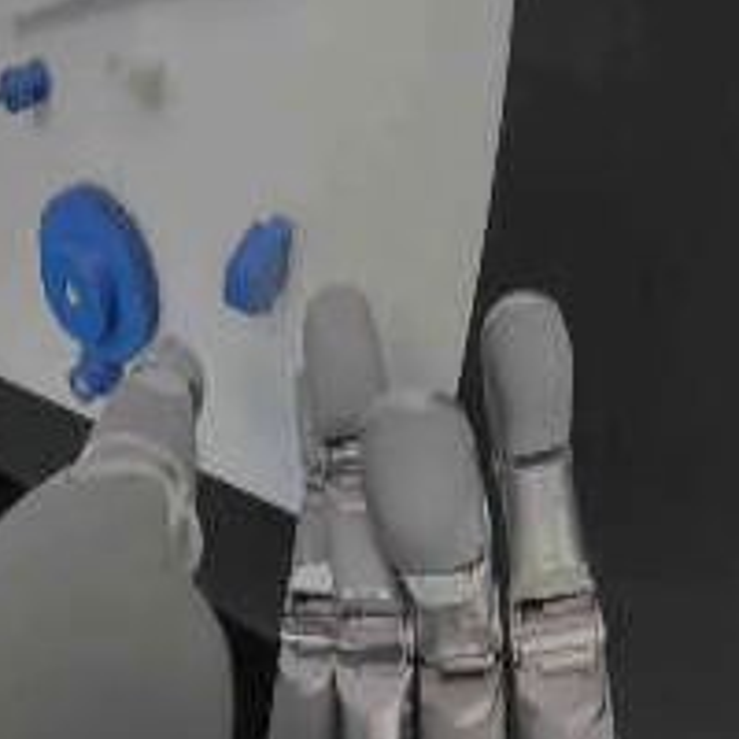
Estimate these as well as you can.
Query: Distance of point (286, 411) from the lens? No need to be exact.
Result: 19 centimeters, roughly.
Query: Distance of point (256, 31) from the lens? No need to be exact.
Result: 13 centimeters, roughly.
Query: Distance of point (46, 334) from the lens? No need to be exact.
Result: 23 centimeters, roughly.
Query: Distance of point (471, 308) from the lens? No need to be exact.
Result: 14 centimeters, roughly.
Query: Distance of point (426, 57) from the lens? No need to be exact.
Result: 12 centimeters, roughly.
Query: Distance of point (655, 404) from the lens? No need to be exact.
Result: 14 centimeters, roughly.
